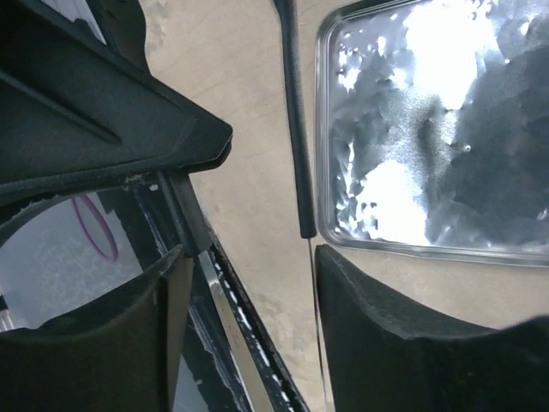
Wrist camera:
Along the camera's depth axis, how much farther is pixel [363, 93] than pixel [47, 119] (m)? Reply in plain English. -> Just about 0.172 m.
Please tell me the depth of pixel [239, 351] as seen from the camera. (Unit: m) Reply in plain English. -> It's roughly 0.383 m from the lens.
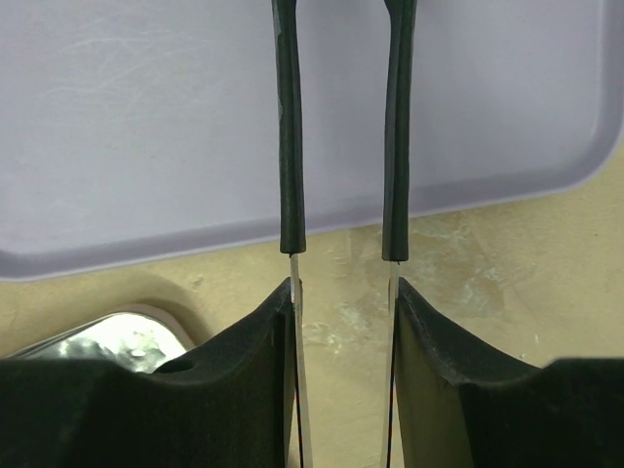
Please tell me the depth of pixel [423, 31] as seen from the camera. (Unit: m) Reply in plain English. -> It's roughly 0.179 m from the lens.
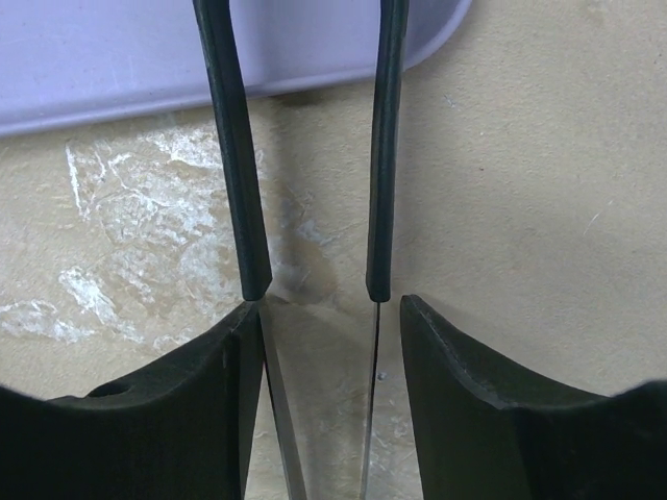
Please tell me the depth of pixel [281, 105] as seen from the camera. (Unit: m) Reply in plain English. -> It's roughly 0.146 m from the lens.
